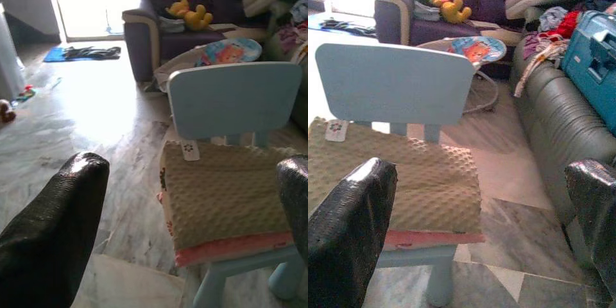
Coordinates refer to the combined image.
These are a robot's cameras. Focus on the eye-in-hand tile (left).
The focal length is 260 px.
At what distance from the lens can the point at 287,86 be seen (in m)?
0.685

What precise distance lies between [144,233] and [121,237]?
90mm

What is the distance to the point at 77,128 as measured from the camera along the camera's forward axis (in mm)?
1584

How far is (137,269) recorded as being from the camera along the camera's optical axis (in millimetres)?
931

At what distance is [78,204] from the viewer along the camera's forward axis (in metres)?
0.075

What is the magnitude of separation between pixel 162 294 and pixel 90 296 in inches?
9.24

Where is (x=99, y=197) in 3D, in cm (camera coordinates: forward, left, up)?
(9.1, 1.8, -1.5)

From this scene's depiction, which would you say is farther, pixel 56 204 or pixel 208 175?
pixel 208 175

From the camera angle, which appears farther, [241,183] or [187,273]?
[187,273]

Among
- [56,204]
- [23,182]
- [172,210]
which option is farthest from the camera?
[23,182]

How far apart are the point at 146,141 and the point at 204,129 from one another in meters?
0.768

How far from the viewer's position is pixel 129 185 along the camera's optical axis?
4.011 feet

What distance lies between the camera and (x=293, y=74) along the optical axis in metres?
0.671

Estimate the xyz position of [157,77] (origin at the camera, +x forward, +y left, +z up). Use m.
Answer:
(1.594, -0.024, 0.459)

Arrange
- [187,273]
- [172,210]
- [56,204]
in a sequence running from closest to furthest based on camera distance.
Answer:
[56,204], [172,210], [187,273]

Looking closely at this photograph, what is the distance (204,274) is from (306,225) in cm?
91.6

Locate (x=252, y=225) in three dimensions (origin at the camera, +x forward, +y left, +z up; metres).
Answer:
(0.576, -0.223, -0.161)

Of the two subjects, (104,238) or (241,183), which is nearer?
(241,183)

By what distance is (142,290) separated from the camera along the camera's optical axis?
0.875 meters

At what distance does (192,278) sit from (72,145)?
934 millimetres

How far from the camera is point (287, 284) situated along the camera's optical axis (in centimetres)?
77.6

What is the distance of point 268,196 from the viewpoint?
618 mm

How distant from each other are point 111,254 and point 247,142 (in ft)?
2.061
